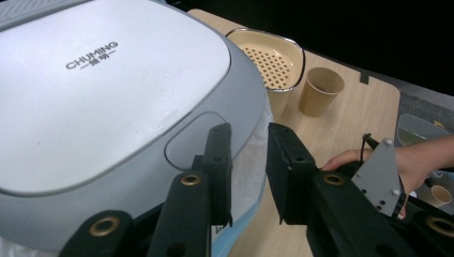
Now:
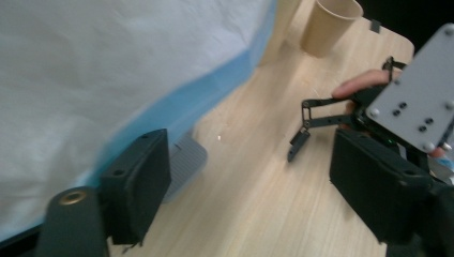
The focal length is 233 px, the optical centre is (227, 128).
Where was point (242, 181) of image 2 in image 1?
[258, 236]
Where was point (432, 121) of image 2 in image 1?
[384, 203]
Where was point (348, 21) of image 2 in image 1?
[334, 95]
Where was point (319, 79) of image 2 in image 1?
[316, 138]
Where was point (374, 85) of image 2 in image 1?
[351, 162]
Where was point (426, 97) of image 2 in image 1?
[379, 186]
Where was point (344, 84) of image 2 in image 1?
[330, 159]
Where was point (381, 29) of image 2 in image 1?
[370, 79]
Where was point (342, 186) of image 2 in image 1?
on the gripper
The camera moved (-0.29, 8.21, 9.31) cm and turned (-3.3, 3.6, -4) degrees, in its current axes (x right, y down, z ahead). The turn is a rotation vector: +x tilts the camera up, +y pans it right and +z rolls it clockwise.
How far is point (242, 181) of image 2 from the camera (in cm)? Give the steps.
Match in image 1: (258, 236)
Lens distortion: small
With the camera's turn undone = (258, 236) rotated by (3.3, -3.6, 4) degrees = (236, 221)
Parallax in y = 221 - 181 = 40 px
Pixels from centre = 221 - 128 = 93 px
Depth = (focal length * move down - pixels from centre * move ahead) / parallax = (233 * 8.21 - 93 * 9.31) / 40 = (1912.93 - 865.83) / 40 = 1047.1 / 40 = 26.2 cm
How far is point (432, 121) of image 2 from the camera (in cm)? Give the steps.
Match in image 1: (384, 203)
Lens distortion: small
With the camera's turn undone = (384, 203) rotated by (3.3, -3.6, 4) degrees = (356, 196)
Parallax in x = 356 - 432 = -76 px
Pixels from centre = 356 - 227 = 129 px
Depth = (focal length * move right - pixels from centre * move ahead) / parallax = (233 * (-0.29) - 129 * 9.31) / (-76) = (-67.57 - 1200.99) / (-76) = -1268.56 / (-76) = 16.7 cm
